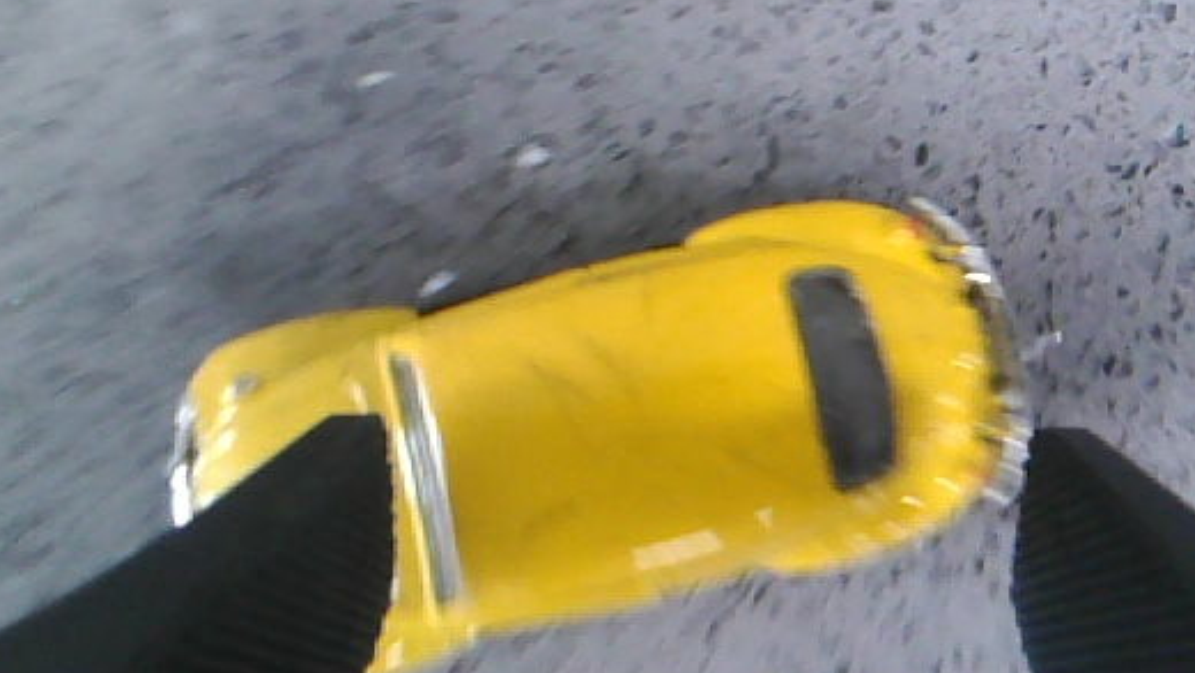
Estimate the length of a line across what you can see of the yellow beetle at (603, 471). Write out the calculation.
Actual size ≈ 3.7 cm
Opposite edges: (557, 277), (635, 603)
Apparent size = √((635 - 557)² + (603 - 277)²) = 335 px
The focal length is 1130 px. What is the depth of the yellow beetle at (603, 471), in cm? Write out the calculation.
Depth = focal length · actual size / apparent size = 1130 · 3.7 / 335 = 12.5 cm
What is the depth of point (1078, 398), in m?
0.162
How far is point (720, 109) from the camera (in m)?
0.170
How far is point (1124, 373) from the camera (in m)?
0.162
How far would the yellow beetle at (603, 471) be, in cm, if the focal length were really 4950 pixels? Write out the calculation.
Depth = focal length · actual size / apparent size = 4950 · 3.7 / 335 = 54.7 cm
